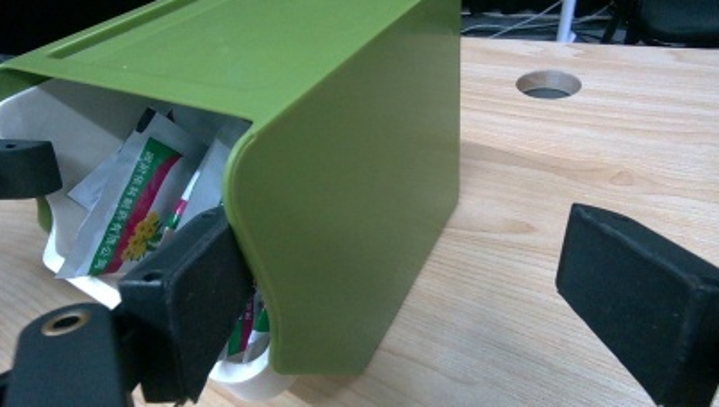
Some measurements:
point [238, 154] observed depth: 0.078 m
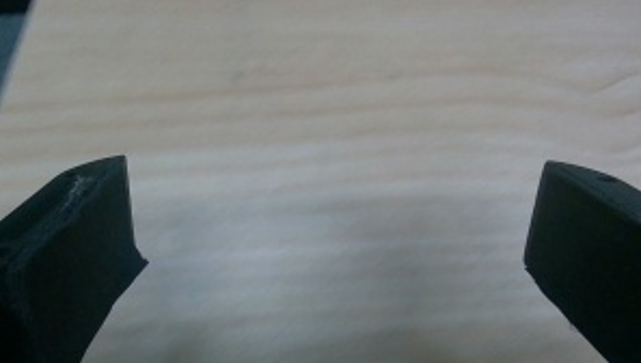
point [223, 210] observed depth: 0.130 m
